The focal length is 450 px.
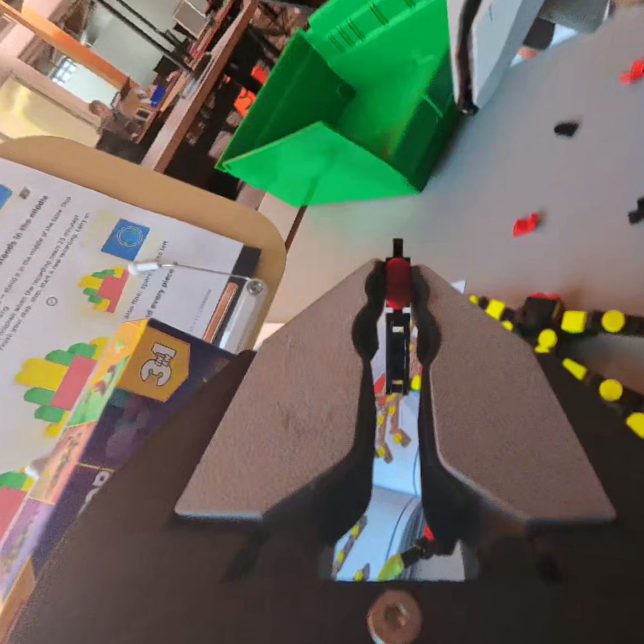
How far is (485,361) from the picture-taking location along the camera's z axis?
88 millimetres

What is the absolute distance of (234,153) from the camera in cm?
55.5

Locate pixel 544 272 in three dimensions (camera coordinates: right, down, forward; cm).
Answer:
(12.3, -2.7, 22.7)

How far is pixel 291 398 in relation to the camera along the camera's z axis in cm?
8.6

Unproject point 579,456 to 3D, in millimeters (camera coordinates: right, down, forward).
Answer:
(42, 22, 67)

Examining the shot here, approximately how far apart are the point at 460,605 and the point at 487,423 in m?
0.032

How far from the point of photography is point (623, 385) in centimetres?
17.0

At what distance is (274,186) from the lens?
53.0 cm

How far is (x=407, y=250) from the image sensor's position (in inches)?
13.54

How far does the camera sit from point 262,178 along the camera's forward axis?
51.7 centimetres

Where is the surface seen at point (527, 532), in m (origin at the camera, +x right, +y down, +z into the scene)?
(0.029, 0.030, 0.060)

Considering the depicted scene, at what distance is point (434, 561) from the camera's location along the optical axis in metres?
0.211

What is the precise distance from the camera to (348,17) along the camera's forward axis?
48.9 centimetres
